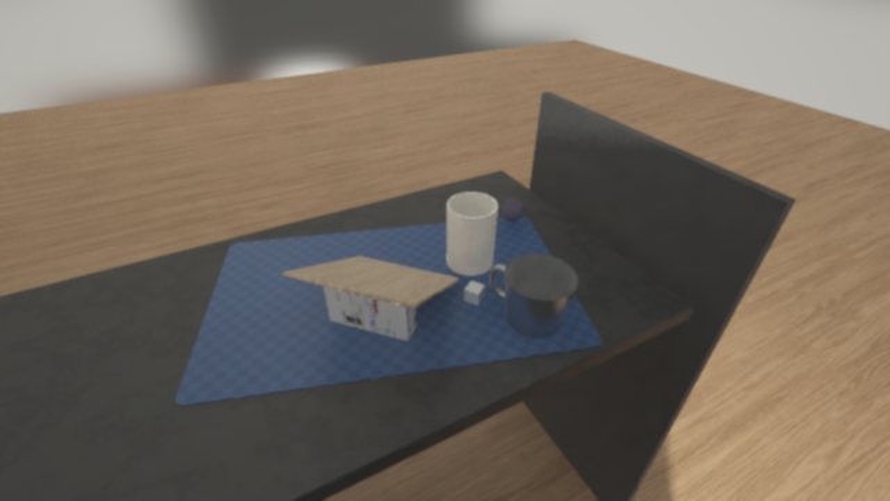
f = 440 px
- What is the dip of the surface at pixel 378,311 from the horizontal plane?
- Roughly 90°.
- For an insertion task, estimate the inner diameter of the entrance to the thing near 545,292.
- Roughly 93 mm.
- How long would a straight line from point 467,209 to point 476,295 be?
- Roughly 157 mm.
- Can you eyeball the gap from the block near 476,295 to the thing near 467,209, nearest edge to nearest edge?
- Roughly 39 mm.
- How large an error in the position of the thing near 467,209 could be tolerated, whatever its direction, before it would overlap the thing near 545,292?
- Roughly 56 mm.
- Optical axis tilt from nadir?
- Roughly 53°.
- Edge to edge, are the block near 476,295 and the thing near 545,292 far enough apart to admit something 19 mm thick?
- No.
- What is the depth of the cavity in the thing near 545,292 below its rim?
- Roughly 75 mm.
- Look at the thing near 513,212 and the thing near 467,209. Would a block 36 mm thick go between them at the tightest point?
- Yes.
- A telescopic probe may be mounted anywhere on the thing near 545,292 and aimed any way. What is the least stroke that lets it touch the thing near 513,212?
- Roughly 199 mm.
